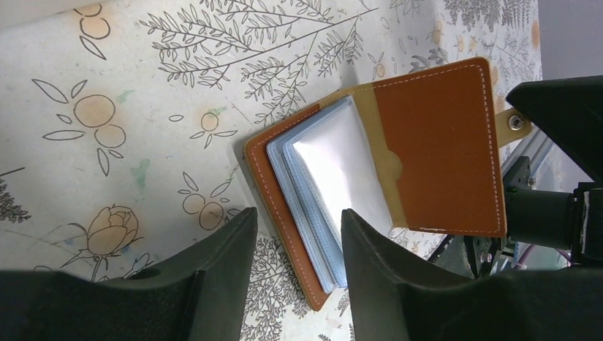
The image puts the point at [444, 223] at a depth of 7.5 inches.
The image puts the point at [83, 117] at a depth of 4.3 inches.
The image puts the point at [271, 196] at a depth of 6.0 inches.
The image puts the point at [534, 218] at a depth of 12.9 inches.
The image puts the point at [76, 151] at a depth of 4.3 inches.
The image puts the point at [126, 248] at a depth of 4.7 inches.
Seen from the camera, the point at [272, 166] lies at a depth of 6.0 inches.
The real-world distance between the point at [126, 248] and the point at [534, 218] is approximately 14.9 inches.
